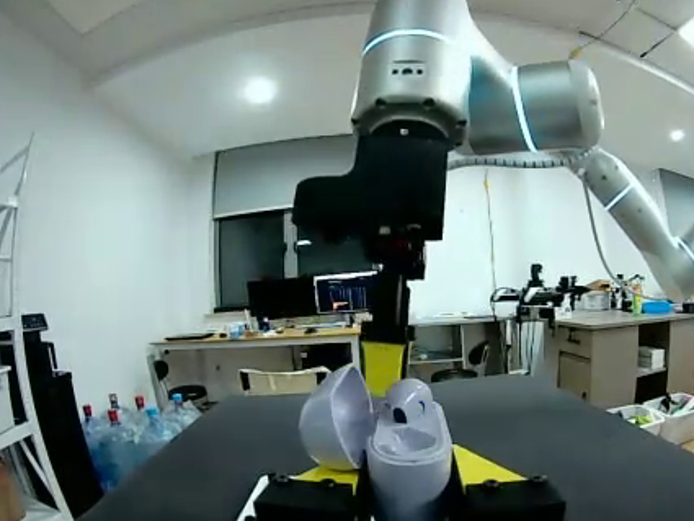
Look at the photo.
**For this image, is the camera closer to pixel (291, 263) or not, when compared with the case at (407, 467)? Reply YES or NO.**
NO

